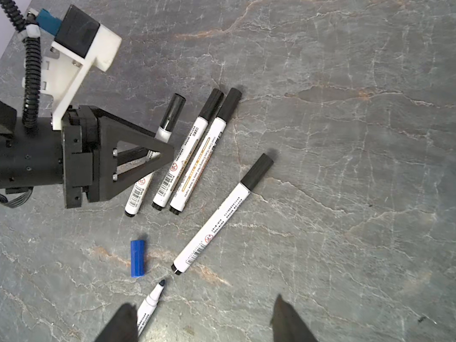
Would a hand coming straight in from the right edge of the frame pass the blue cap seen at (139, 244)'s horizontal position before reaching the black cap seen at (263, 162)'s?
(1) yes
(2) no
Answer:
2
Poking the blue cap seen at (139, 244) so it moves away from the image's vertical centre line: left or right side?
(1) left
(2) right
Answer:
2
